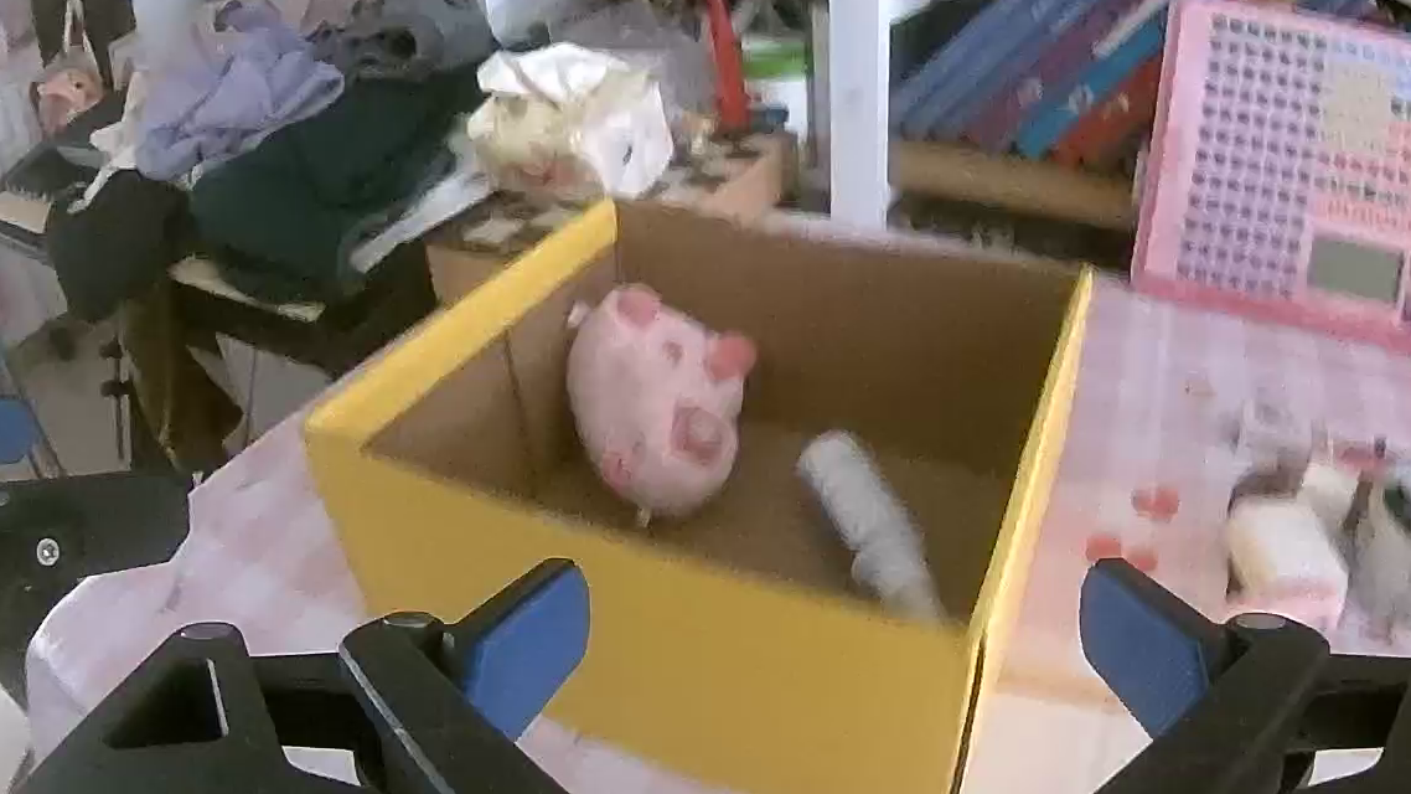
In this photo, of the yellow cardboard box @ [739, 660] and the pink pig plush @ [657, 385], the one closer to the camera is the yellow cardboard box.
The real width of the pink pig plush @ [657, 385] is roughly 8.1 cm.
